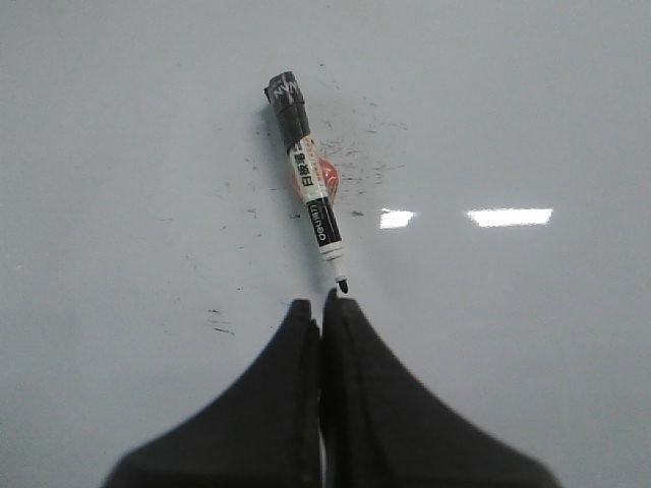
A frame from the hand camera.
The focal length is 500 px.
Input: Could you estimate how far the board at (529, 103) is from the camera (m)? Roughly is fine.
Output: About 0.32 m.
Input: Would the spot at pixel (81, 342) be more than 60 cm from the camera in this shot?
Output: Nope.
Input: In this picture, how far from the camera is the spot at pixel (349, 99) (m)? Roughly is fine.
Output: About 0.33 m.
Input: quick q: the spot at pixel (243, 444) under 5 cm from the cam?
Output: Nope.
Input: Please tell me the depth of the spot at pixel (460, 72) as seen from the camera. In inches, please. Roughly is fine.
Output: About 13 in.
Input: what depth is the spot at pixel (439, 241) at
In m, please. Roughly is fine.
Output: About 0.32 m.
